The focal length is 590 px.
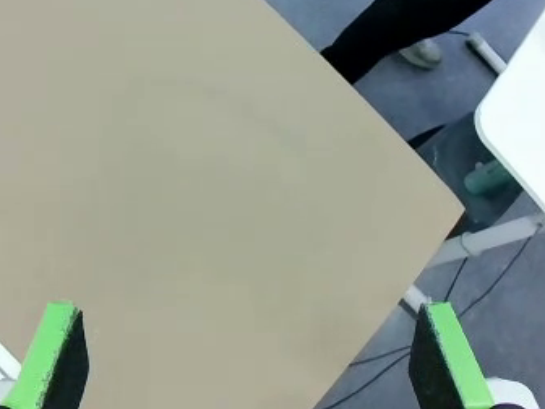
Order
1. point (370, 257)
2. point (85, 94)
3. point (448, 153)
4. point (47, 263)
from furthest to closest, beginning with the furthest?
point (448, 153) → point (370, 257) → point (85, 94) → point (47, 263)

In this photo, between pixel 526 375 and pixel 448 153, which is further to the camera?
pixel 526 375

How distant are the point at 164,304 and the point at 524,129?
2.270 ft

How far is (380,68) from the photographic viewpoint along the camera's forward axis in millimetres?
2018

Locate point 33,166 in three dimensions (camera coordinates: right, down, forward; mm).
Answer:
(-299, -45, 694)

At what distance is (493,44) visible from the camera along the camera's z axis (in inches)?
87.80

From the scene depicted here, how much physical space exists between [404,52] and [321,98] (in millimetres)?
1331

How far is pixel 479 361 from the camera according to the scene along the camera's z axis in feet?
6.10

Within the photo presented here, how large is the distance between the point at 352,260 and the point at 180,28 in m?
0.41

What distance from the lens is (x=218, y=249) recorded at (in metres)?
0.74

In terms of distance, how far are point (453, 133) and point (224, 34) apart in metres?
0.86

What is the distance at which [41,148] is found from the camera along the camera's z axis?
0.70 m

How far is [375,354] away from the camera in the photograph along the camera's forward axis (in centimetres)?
176.0

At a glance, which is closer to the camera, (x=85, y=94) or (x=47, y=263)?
(x=47, y=263)

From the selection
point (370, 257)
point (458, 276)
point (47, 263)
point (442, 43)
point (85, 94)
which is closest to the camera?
point (47, 263)

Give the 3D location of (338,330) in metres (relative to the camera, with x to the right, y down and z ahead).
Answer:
(0.088, 0.168, 0.771)

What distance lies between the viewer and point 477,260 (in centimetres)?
194.4

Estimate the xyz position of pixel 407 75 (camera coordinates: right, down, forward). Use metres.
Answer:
(0.493, -0.459, 2.050)

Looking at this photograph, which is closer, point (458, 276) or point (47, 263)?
point (47, 263)

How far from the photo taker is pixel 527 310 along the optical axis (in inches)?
77.63

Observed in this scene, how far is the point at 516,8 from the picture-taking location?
7.696 ft

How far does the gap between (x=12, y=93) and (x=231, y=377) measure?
1.509 feet

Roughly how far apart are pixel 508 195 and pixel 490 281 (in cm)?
56.7
